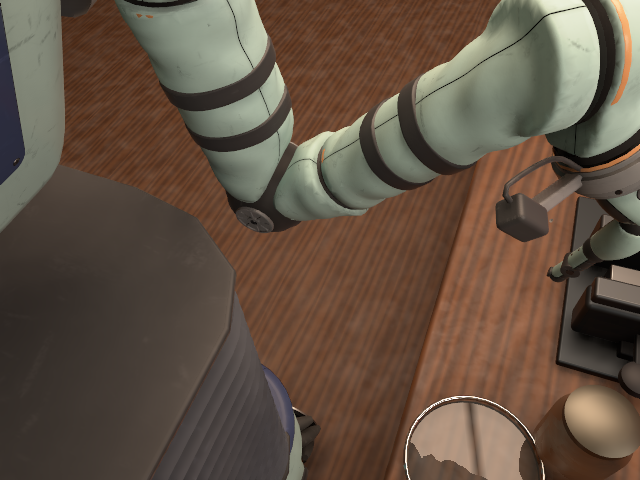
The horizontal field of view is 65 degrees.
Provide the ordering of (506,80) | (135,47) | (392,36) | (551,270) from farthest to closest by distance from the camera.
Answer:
1. (135,47)
2. (392,36)
3. (551,270)
4. (506,80)

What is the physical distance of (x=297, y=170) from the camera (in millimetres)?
425

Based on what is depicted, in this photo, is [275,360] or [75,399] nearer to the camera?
[75,399]

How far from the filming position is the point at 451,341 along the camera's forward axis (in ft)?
2.429

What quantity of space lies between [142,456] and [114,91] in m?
1.545

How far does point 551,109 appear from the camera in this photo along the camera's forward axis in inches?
10.06

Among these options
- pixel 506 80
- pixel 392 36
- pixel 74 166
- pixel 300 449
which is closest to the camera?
pixel 506 80

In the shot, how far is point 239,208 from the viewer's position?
0.468 metres

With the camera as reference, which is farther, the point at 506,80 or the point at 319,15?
the point at 319,15

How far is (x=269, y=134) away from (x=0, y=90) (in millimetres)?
212

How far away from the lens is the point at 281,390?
70.0 centimetres

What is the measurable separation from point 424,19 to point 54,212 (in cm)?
157.0

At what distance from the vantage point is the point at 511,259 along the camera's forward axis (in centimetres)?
81.5

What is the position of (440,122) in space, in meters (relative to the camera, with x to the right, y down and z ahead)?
(0.075, -0.073, 0.312)

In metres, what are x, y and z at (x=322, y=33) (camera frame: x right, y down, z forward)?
(0.008, -0.685, 1.669)

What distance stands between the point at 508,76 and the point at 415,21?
1.540m

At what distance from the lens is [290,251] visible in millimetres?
1142

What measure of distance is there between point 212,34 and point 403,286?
0.812m

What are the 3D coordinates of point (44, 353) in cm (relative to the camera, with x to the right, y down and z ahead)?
(-16.5, 6.8, 30.2)

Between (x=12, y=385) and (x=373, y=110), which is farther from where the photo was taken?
(x=373, y=110)

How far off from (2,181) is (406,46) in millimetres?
1512

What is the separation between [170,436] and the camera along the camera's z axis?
271mm

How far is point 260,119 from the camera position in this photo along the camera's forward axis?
38.2 cm
